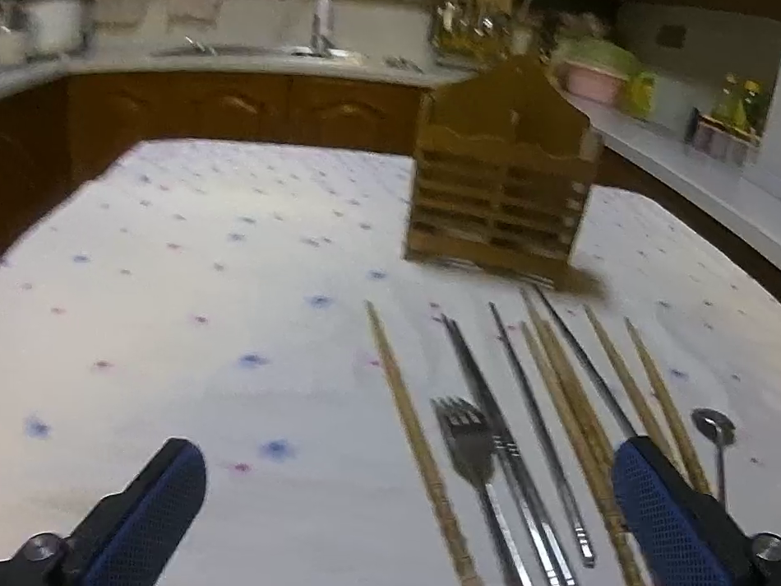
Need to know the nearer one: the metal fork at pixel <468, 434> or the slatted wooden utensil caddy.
The metal fork.
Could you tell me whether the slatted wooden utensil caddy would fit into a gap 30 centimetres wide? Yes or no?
Yes.
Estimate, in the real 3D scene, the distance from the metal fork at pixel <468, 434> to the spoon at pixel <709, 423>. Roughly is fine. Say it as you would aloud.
Seventeen centimetres.
